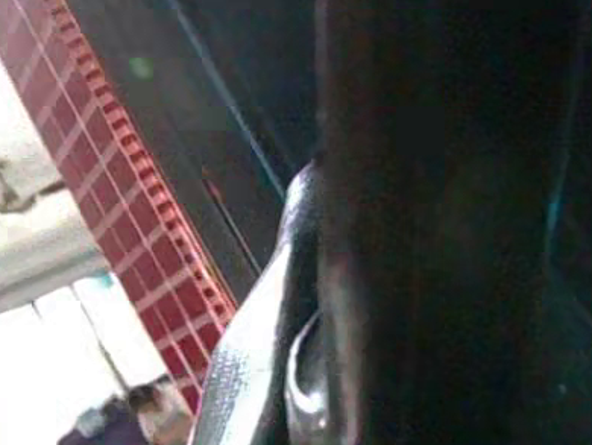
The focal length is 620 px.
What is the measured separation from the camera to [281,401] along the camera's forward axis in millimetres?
64

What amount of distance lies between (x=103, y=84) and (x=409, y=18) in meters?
0.596

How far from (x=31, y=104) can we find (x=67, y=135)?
72 millimetres

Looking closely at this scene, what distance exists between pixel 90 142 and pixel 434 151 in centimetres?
65.1

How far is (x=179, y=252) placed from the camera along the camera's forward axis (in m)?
0.612

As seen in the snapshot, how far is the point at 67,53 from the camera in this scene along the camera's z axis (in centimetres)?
62.4

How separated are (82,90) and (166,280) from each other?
0.680 ft

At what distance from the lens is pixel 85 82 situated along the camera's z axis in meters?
0.618

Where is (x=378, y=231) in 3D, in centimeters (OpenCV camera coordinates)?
(0.8, 0.1, 6.1)

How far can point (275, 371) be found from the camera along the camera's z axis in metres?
0.065

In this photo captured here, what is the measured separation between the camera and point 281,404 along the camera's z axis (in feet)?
0.210

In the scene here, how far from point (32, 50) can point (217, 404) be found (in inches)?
27.48

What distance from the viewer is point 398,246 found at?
6.0 centimetres

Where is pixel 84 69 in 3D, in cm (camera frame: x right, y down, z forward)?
(-20.4, -15.0, 61.0)

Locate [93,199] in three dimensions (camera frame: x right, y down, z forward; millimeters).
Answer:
(-221, -27, 700)

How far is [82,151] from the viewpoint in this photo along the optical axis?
68.1 centimetres

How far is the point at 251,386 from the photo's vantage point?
2.57 inches

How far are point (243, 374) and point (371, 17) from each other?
3.8 cm
